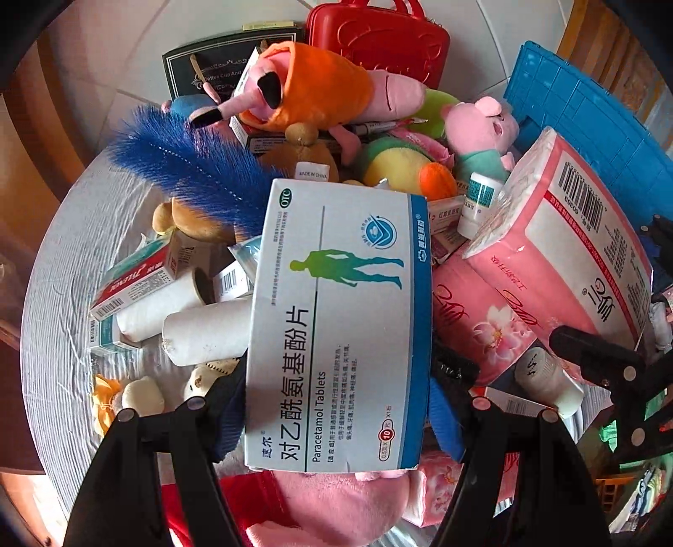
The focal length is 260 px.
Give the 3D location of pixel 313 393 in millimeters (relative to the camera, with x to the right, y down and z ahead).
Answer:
(-8, 39, 87)

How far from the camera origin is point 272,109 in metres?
0.16

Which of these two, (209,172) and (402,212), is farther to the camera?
(209,172)

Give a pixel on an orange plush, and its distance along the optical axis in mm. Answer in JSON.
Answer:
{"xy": [320, 88], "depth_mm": 161}

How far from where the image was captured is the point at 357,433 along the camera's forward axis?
8.6 cm

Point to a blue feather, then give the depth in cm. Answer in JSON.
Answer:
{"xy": [189, 168], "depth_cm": 15.5}

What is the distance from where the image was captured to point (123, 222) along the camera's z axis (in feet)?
0.93

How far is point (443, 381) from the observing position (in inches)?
3.49

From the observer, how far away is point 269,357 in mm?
88

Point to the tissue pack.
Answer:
(568, 261)

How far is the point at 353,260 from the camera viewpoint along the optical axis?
0.10m

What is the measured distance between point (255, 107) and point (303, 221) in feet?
0.50

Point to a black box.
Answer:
[229, 62]

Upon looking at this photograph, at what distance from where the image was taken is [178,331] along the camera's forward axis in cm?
16.6

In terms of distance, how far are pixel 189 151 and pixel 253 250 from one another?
0.10m

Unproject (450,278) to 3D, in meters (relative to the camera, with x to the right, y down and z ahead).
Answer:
(0.100, -0.006, 0.212)

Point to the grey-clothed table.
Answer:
(63, 295)

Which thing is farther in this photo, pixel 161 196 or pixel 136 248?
pixel 161 196

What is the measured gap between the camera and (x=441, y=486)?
113 millimetres

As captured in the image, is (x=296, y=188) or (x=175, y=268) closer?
(x=296, y=188)

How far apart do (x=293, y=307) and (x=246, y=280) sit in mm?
108
